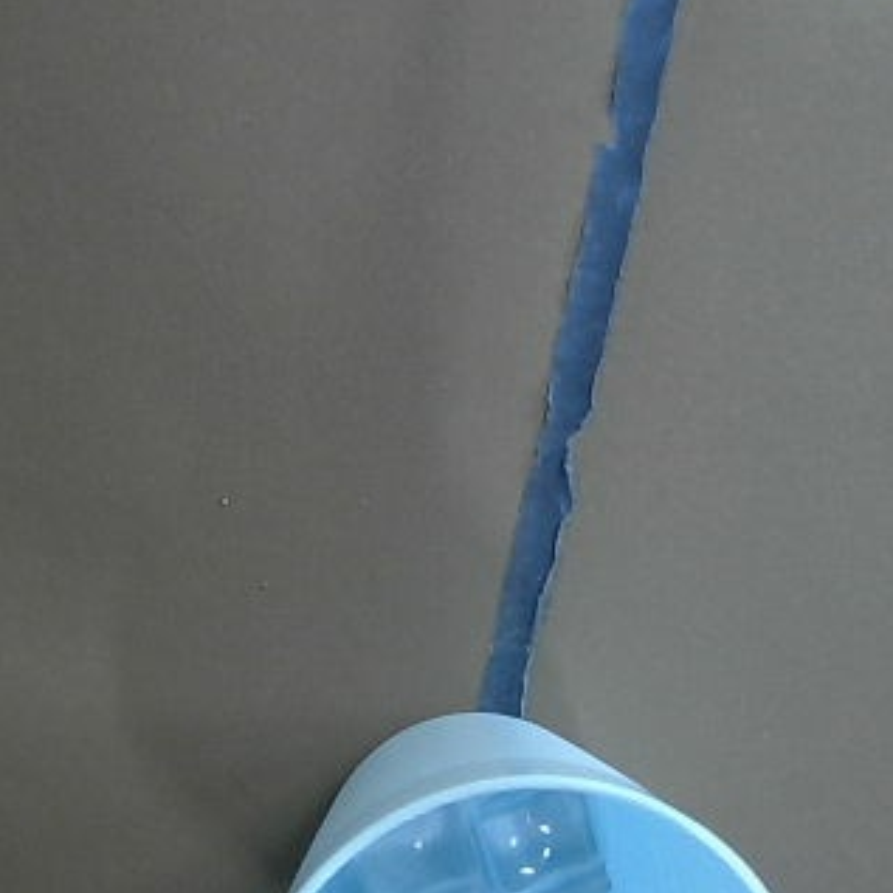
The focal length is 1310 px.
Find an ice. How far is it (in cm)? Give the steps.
Location: (542, 857)
Edge pixels: (486, 863), (592, 835)
Apparent size = sqrt((592 - 486)**2 + (863 - 835)**2) = 110 px
Physical size ~ 2.1 cm
Distance = focal length * physical size / apparent size = 1310 * 2.1 / 110 = 25.0 cm
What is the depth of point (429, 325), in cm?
24.5
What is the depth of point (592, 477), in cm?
25.0
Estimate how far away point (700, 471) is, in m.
0.252
